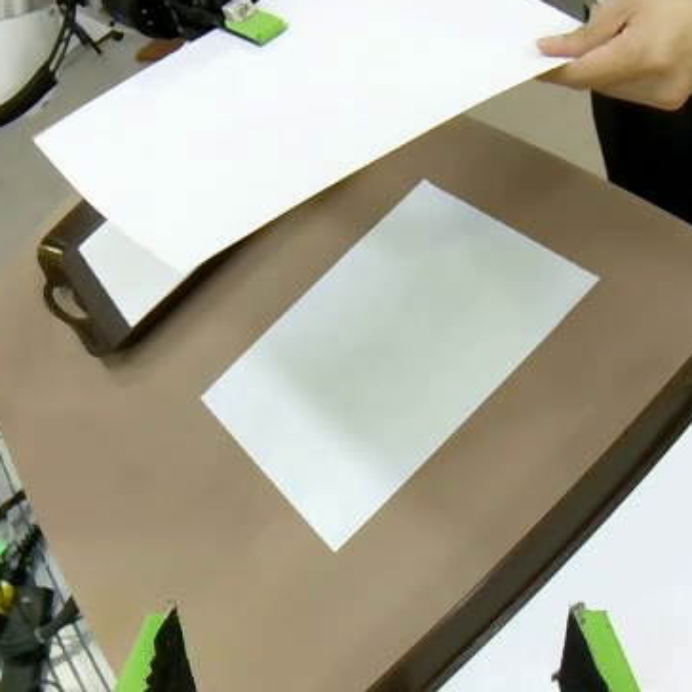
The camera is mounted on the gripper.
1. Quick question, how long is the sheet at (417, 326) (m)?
Around 0.291 m long.
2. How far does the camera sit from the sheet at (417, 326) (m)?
0.560 m.
